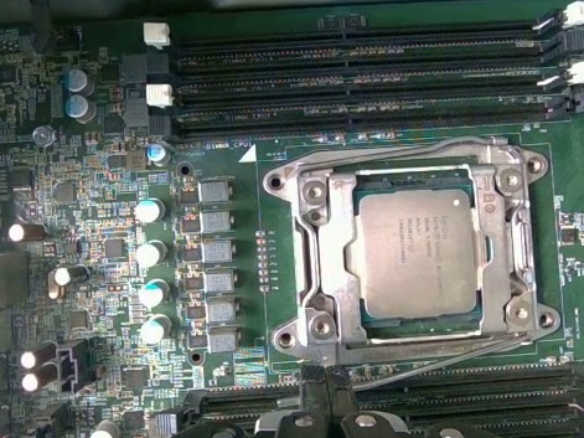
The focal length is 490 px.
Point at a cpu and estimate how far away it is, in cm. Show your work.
Location: (418, 254)
Edge pixels: (346, 257), (475, 250)
Span in pixels = √((475 - 346)² + (257 - 250)²) = 129 px
Actual span ≈ 4.4 cm
Distance = focal length × actual span / span in pixels = 490 × 4.4 / 129 = 16.7 cm
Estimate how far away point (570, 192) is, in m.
0.177
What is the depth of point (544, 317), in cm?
17.6
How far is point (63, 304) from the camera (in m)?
0.172
